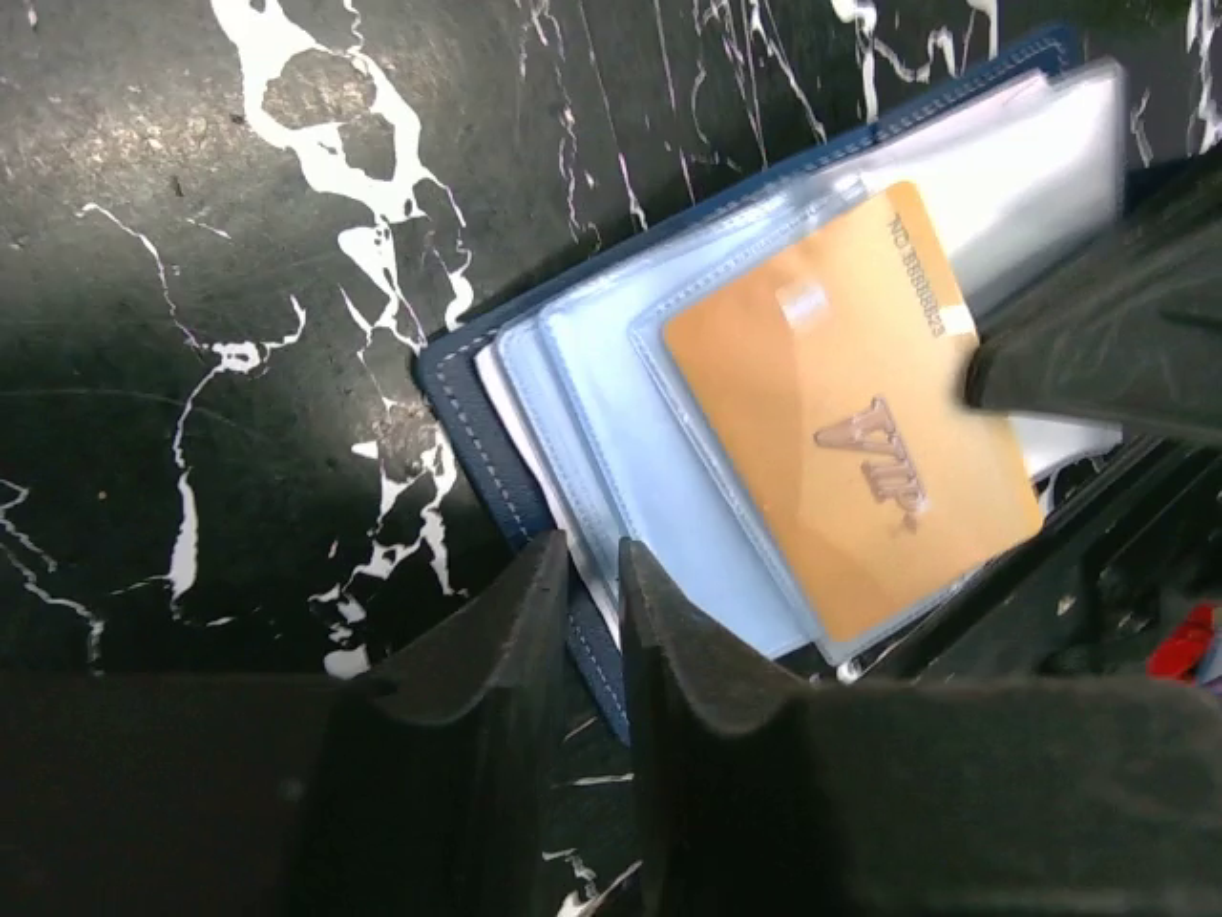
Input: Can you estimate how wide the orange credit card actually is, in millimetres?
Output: About 50 mm, judging by the image.
